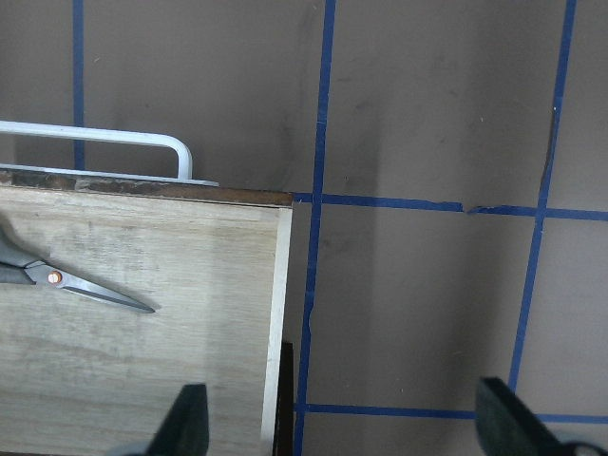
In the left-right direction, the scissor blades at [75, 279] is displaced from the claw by 195 mm to the left.
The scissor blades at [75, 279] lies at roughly 348 mm from the camera.
